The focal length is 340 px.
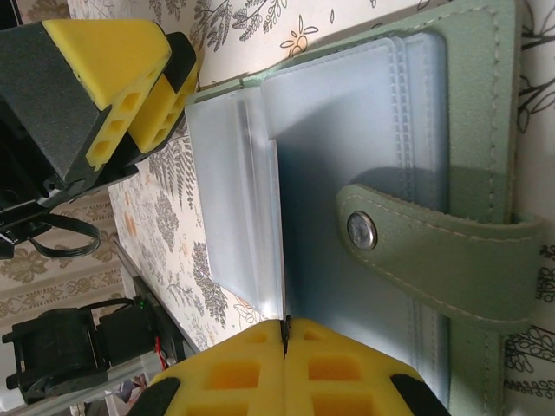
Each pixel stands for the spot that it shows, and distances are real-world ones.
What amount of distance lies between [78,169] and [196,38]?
8.8 cm

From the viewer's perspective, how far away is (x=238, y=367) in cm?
7.1

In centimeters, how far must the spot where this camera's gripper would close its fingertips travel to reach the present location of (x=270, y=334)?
1.5

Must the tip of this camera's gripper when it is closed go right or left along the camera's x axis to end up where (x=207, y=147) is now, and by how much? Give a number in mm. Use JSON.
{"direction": "left", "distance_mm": 32}

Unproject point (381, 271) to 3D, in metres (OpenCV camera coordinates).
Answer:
(0.024, 0.015, 0.080)

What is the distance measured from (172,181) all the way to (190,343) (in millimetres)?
172

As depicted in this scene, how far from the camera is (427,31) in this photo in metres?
0.067

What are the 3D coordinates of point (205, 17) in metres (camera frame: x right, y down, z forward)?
(-0.035, -0.090, 0.159)

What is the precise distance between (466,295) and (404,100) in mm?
41

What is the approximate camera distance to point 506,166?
0.063 m

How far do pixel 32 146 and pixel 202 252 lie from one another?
121 millimetres

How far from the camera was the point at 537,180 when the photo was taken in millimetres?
63

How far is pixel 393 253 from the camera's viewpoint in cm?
7.5

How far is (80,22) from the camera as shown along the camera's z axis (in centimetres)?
12.2

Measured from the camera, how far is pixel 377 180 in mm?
82

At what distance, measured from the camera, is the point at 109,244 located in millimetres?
680

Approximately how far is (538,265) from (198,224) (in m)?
0.197

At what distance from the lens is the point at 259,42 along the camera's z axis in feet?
0.418

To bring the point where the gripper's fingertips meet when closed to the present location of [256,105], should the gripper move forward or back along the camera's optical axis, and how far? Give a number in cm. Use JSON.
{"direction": "forward", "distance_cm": 2.0}

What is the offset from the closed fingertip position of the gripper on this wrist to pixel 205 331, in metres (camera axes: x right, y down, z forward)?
(-0.062, 0.065, 0.182)

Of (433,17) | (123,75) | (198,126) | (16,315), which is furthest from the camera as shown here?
(16,315)

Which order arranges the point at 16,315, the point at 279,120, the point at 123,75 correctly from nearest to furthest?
the point at 279,120 → the point at 123,75 → the point at 16,315

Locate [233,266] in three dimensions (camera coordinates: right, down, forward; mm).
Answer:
(-21, 26, 152)

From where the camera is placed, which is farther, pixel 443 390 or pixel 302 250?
pixel 302 250

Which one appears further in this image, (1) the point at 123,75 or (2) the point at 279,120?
(1) the point at 123,75

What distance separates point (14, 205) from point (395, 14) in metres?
0.161
